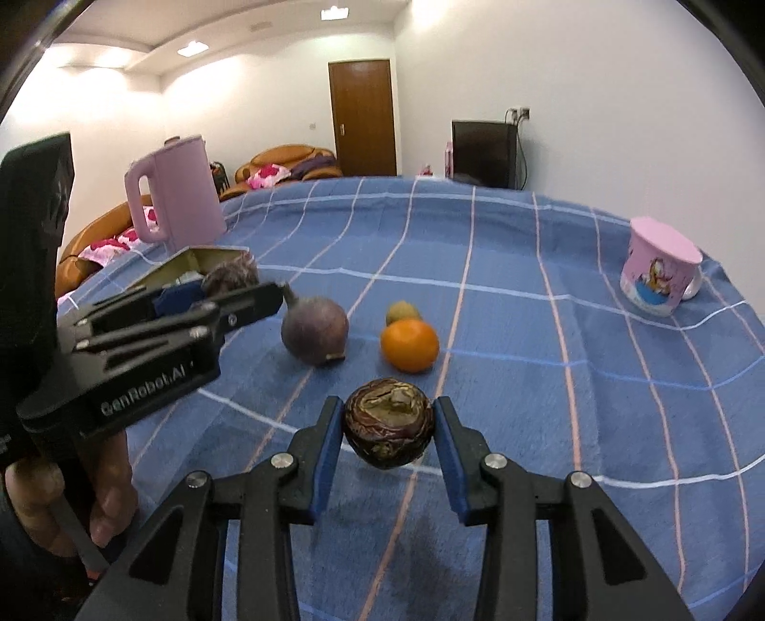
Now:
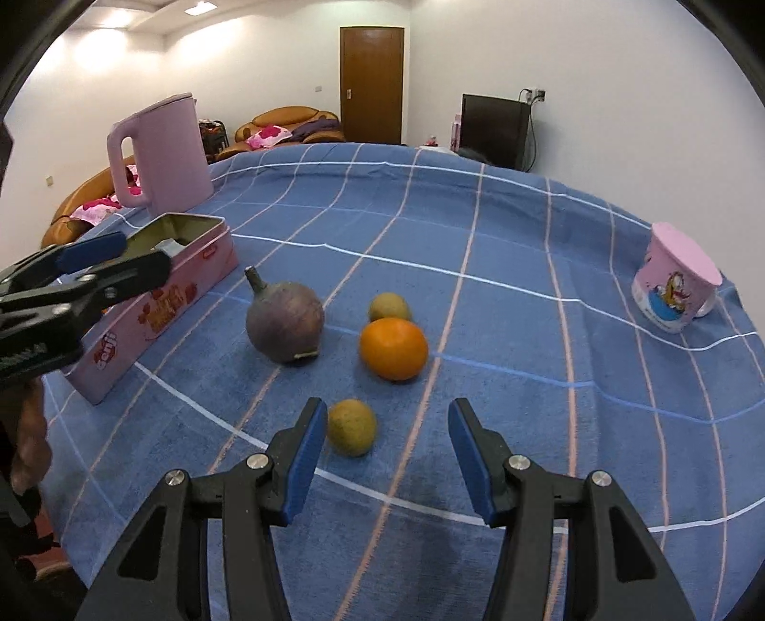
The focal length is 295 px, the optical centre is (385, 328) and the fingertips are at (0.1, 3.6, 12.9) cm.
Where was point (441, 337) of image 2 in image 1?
[449, 337]
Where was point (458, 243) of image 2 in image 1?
[458, 259]
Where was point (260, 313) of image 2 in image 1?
[295, 321]
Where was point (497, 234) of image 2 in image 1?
[492, 248]
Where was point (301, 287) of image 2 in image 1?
[328, 300]
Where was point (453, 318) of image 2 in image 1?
[459, 321]
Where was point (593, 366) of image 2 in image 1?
[586, 348]
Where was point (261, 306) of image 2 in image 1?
[295, 315]
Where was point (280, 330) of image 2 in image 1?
[314, 333]
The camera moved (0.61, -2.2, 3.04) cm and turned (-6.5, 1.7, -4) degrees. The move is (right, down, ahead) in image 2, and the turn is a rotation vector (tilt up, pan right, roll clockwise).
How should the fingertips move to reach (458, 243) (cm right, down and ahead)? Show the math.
Match in image 1: (458, 259)
Lens distortion: too large to triangulate
Depth ≈ 28.2 cm
Right of the camera ≈ 7.4 cm
Down from the camera ≈ -8.6 cm
From the fingertips = (right, down, depth) − fingertips = (7.4, -8.6, 28.2) − (0.1, 3.6, 12.9) = (7.3, -12.2, 15.3) cm
Would the fingertips close on that exact spot? no
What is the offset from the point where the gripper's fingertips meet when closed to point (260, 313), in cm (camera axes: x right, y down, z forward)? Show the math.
Match in image 1: (295, 321)
Lens distortion: small
Corrected for the turn = (295, 321) rotated by (6.5, -1.7, 4) degrees = (286, 280)
Disparity in y = 280 − 313 = -33 px
Pixels from centre = 280 − 328 = -48 px
Depth = (focal length × move down − pixels from centre × move ahead) ÷ disparity = (295 × (-2.2) − (-48) × 3.04) ÷ (-33) = (-649 − (-145.92)) ÷ (-33) = -503.08 ÷ (-33) = 15.2 cm
Right of the camera ≈ -6.9 cm
Down from the camera ≈ -0.8 cm
From the fingertips = (right, down, depth) − fingertips = (-6.9, -0.8, 15.2) − (0.1, 3.6, 12.9) = (-7.0, -4.4, 2.3) cm
Would the fingertips close on that exact spot? no
